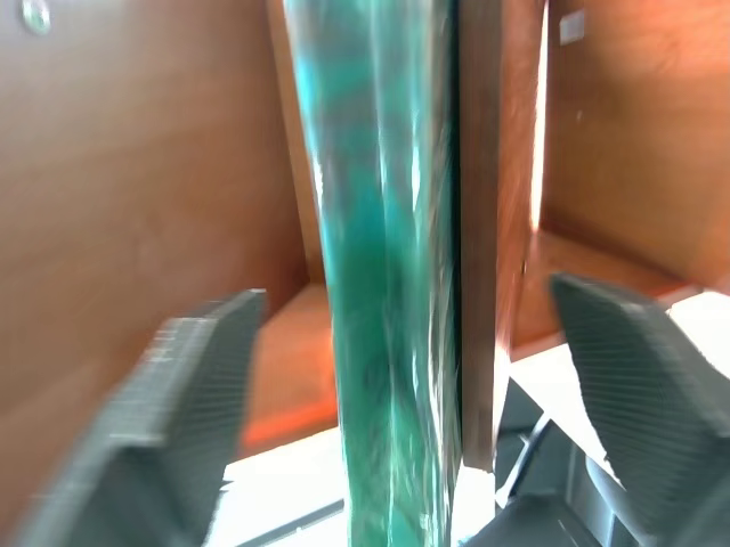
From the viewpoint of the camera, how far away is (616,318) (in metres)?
0.079

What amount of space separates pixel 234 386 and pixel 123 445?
0.025m

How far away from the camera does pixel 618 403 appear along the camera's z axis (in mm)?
78

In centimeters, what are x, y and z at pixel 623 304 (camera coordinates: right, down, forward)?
(4.5, 0.5, 7.8)

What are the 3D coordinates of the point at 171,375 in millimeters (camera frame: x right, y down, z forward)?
(-28, 14, 64)

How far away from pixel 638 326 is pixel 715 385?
0.045ft

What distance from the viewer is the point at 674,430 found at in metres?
0.066

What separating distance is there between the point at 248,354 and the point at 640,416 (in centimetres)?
7.1

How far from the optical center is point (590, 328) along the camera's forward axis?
0.087 meters

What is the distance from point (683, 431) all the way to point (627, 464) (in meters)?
0.017

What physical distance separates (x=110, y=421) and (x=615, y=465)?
8.4cm

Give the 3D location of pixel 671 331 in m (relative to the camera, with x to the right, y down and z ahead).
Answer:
(0.049, 0.009, 0.071)

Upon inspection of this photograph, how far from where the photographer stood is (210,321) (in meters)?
0.074

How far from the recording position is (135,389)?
0.062 m

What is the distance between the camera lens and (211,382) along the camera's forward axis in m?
0.071

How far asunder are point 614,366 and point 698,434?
1.9 centimetres

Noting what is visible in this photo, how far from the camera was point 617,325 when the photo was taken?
0.078m

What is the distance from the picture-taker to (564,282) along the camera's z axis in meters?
0.098
